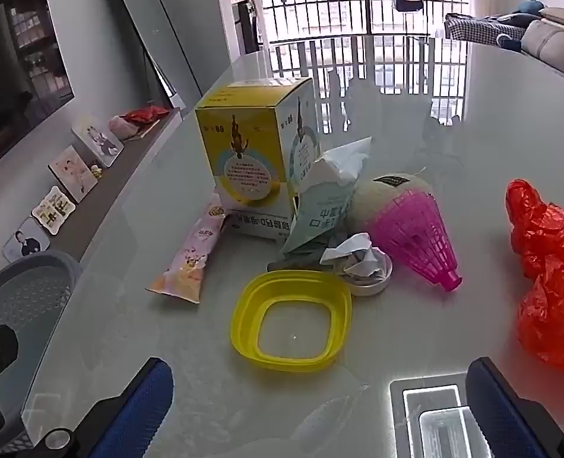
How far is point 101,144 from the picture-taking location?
137.9cm

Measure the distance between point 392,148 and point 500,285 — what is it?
0.22m

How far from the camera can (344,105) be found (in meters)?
0.52

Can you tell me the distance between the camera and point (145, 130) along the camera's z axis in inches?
63.56

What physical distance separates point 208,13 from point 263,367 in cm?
227.7

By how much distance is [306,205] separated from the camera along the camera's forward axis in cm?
22.2

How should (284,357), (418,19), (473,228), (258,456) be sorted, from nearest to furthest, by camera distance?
(258,456) < (284,357) < (473,228) < (418,19)

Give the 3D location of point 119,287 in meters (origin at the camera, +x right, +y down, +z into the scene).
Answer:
(-0.138, 0.046, 0.283)

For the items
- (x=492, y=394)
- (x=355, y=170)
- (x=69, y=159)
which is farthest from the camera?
(x=69, y=159)

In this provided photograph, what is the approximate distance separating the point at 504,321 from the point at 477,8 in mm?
4065

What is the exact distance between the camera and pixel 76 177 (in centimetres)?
119.6

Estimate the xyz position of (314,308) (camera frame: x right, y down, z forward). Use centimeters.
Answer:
(2.0, 5.0, 22.6)

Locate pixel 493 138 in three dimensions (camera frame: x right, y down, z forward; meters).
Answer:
(0.263, -0.122, 0.398)

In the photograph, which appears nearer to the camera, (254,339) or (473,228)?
(254,339)

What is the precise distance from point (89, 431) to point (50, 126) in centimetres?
147.0

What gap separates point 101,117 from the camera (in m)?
1.54

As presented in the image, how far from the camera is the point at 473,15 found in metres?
2.96

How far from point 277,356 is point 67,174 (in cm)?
126.9

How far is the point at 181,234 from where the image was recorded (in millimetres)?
326

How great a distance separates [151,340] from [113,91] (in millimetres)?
1810

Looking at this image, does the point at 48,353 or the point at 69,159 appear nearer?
the point at 48,353

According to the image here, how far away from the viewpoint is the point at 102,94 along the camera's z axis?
155.3 cm

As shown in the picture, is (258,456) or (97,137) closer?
(258,456)
